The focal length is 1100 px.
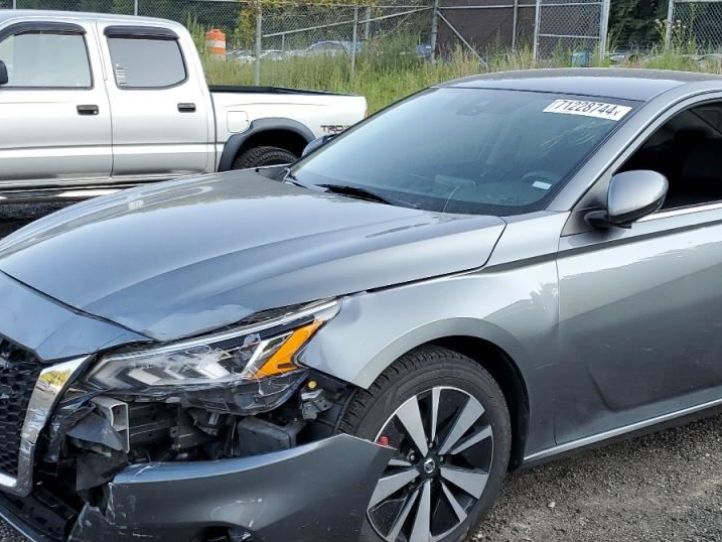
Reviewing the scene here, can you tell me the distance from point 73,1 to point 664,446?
29384 mm

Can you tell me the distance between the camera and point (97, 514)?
124 inches

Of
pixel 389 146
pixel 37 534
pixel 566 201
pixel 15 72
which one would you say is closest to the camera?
pixel 37 534

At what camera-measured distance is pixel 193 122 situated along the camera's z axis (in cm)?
909

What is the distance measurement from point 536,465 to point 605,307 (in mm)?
612

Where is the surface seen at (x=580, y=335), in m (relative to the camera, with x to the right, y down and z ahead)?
(0.77, 0.23, 3.78)

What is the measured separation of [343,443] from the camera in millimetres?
3176

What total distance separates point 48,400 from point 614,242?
2.00 meters

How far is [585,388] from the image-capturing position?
3.83 metres

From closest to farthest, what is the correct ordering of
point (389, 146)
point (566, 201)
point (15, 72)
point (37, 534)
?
point (37, 534) < point (566, 201) < point (389, 146) < point (15, 72)

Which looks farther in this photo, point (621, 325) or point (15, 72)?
point (15, 72)

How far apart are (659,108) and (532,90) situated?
2.05 feet

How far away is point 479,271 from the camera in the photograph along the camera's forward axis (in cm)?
360

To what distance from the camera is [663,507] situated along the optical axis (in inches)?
162

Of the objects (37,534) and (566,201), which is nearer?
(37,534)

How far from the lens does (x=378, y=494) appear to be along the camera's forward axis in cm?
334

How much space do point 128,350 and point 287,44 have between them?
59.0ft

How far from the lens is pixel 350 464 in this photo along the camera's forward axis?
126 inches

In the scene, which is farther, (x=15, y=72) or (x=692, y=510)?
(x=15, y=72)

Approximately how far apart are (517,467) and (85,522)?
149 cm

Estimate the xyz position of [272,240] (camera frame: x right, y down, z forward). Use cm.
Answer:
(-29, -10, 369)

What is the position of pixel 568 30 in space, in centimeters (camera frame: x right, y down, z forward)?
(378, -435, 2006)

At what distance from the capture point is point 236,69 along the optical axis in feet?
62.8
